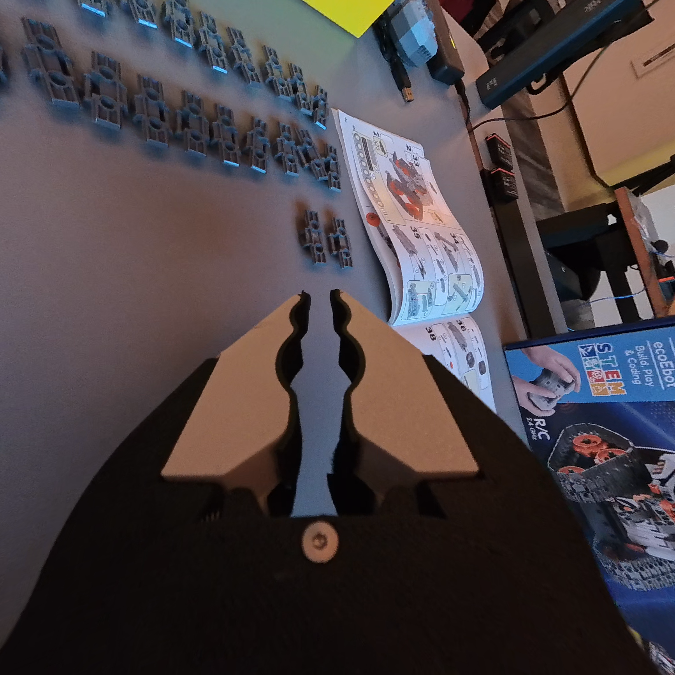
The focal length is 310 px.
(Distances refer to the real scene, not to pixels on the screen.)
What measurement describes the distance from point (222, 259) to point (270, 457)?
0.414 ft

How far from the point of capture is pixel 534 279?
476mm

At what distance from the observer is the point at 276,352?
9.7cm

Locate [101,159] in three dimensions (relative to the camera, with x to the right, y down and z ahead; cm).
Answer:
(-10.8, -8.1, 13.5)

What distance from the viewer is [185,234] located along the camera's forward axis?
154mm

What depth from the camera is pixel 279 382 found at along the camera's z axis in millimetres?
87

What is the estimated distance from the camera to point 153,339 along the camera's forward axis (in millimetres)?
137

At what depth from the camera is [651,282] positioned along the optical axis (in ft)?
3.92

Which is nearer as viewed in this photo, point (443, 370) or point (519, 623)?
point (519, 623)

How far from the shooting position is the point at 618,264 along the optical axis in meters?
1.30

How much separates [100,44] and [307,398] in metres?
0.21

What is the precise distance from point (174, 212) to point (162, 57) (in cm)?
9.3

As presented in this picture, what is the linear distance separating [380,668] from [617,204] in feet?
6.02

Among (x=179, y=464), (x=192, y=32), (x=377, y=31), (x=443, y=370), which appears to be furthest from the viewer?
(x=377, y=31)

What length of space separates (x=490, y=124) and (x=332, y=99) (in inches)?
14.78

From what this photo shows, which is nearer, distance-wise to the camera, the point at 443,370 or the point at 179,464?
the point at 179,464

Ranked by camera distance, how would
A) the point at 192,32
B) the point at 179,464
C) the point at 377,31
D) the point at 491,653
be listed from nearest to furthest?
1. the point at 491,653
2. the point at 179,464
3. the point at 192,32
4. the point at 377,31

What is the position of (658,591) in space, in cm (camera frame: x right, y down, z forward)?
(27.3, 21.6, 29.0)

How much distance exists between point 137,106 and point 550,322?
0.54 metres

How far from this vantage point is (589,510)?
0.32 metres

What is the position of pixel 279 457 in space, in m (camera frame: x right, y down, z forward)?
(-0.013, 0.027, 0.071)

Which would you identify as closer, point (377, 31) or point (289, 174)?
point (289, 174)

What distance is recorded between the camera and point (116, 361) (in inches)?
4.97
